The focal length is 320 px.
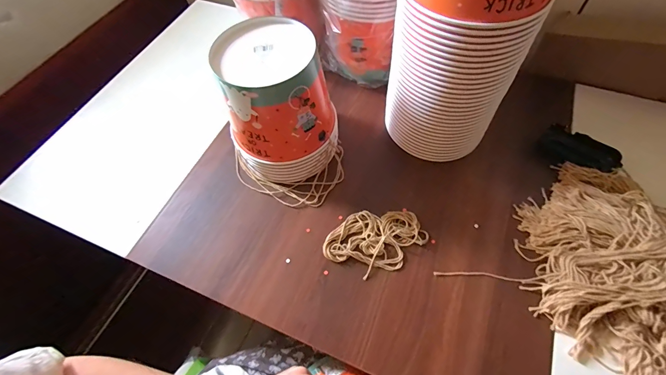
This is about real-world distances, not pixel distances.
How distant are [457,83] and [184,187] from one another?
1.441 feet

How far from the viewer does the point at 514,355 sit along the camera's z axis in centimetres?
37.5

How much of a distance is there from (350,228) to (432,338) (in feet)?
0.564

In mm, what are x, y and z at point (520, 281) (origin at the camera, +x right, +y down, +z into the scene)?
(244, 122, 412)

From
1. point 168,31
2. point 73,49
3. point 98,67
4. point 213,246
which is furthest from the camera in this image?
point 98,67

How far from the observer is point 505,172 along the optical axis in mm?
499

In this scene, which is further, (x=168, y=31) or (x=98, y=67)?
(x=98, y=67)

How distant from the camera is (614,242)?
1.281ft

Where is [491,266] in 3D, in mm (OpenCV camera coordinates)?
(213, 106, 427)

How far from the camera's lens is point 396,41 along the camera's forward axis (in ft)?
1.345

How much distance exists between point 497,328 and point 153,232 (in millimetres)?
487

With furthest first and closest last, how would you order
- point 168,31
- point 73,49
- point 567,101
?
point 73,49
point 168,31
point 567,101

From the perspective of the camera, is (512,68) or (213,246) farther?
(213,246)

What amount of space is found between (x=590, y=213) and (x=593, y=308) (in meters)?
0.117

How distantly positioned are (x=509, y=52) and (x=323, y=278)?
371 mm

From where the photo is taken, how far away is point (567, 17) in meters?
0.519

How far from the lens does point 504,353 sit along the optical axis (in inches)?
14.85

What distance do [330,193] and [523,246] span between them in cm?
28.2

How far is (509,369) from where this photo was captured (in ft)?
1.210

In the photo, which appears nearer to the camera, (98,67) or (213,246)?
(213,246)

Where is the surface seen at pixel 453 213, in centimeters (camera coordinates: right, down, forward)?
(17.8, 3.9, 46.9)

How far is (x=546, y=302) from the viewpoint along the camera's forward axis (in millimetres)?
388

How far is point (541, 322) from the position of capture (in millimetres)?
389
